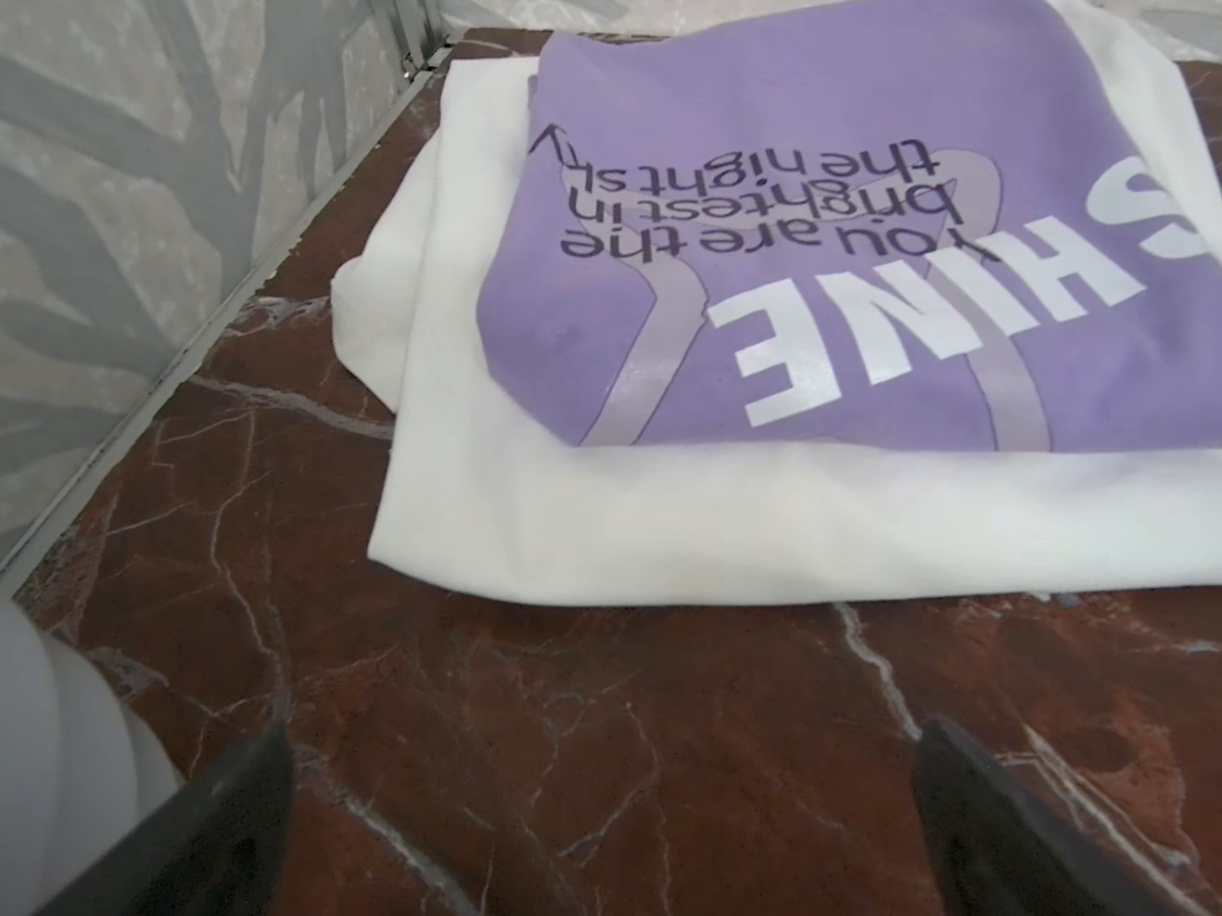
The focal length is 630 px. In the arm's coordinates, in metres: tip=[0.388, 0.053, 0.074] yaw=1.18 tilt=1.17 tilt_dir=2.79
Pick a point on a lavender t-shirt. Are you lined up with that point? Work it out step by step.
Lavender t-shirt: at (849, 230)
Spot straight below the gripper: (622, 834)
Error right in the picture ≈ 0.074 m
Error up in the picture ≈ 0.131 m
Picture right, in the arm's axes = (cos(yaw), sin(yaw)) = (cos(1.18), sin(1.18)) = (0.381, 0.925)
Picture up, in the arm's axes = (-sin(yaw), cos(yaw)) = (-0.925, 0.381)
Move = error right × picture right + error up × picture up = 0.074 × (0.381, 0.925) + 0.131 × (-0.925, 0.381) = (-0.093, 0.118) m
Goal = tip + move = (0.388, 0.053) + (-0.093, 0.118) = (0.295, 0.171) m
Distance to move = √((-0.093)² + 0.118²) = 0.150 m
Lined up (within 0.02 m)? 0.150 ≥ 0.02, so no
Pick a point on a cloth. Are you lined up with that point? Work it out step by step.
Cloth: at (509, 515)
Spot straight below the gripper: (622, 834)
Error right in the picture ≈ -0.026 m
Error up in the picture ≈ 0.062 m
Picture right, in the arm's axes = (cos(yaw), sin(yaw)) = (cos(1.18), sin(1.18)) = (0.381, 0.925)
Picture up, in the arm's axes = (-sin(yaw), cos(yaw)) = (-0.925, 0.381)
Move = error right × picture right + error up × picture up = -0.026 × (0.381, 0.925) + 0.062 × (-0.925, 0.381) = (-0.067, 0.000) m
Goal = tip + move = (0.388, 0.053) + (-0.067, 0.000) = (0.321, 0.053) m
Distance to move = √((-0.067)² + 0.000²) = 0.067 m
Lined up (within 0.02 m)? 0.067 ≥ 0.02, so no
